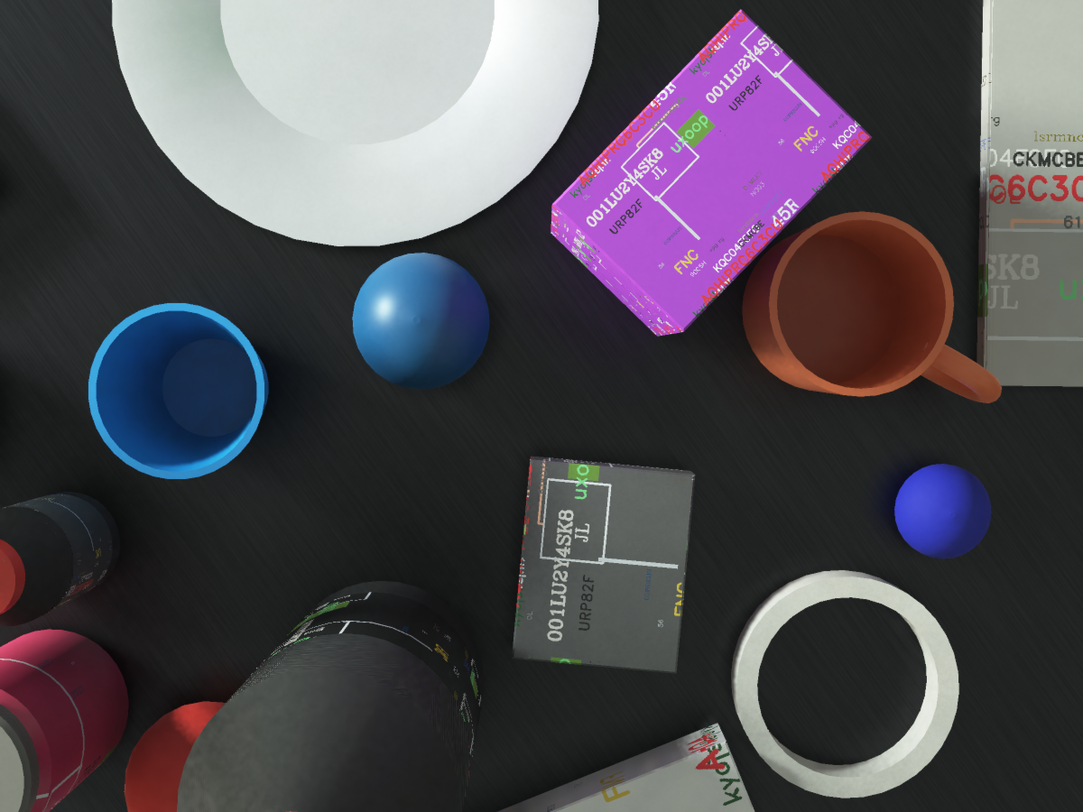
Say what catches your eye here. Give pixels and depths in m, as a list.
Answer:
- box [603, 565]: 0.795 m

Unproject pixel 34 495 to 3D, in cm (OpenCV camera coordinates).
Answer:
(-21.9, 3.9, 82.3)

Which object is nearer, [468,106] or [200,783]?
[200,783]

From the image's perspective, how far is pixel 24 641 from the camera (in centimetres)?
78.3

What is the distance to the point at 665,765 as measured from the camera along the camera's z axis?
2.578 feet

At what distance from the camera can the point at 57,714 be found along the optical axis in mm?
715

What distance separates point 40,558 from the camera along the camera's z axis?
71.4 cm

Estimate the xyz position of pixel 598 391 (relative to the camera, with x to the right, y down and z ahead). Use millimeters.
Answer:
(25, -6, 821)

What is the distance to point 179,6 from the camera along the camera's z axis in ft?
2.646

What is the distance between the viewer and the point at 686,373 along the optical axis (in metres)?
0.821

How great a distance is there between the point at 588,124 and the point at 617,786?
280 millimetres

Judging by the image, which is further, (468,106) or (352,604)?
(468,106)

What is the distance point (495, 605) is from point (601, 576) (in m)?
0.055

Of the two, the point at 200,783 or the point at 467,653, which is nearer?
the point at 200,783

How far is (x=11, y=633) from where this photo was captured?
82.4cm

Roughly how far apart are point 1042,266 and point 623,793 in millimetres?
283

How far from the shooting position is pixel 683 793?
0.785 metres

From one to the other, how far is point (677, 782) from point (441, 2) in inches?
13.50
